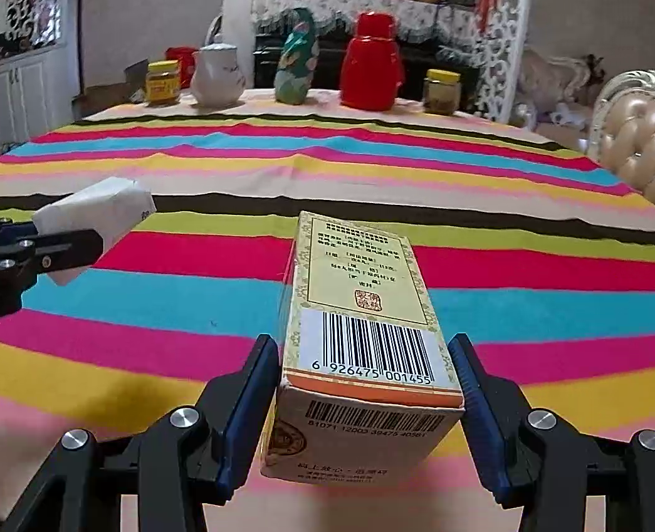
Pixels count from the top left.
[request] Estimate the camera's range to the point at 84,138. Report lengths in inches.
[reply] 24.4in
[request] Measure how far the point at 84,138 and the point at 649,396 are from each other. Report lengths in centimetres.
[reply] 90.2cm
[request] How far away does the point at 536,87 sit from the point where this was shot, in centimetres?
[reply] 261.3cm
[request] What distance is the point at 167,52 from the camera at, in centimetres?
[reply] 261.1cm
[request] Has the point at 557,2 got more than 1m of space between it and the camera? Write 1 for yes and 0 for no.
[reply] 1
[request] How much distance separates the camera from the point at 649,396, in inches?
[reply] 8.0in
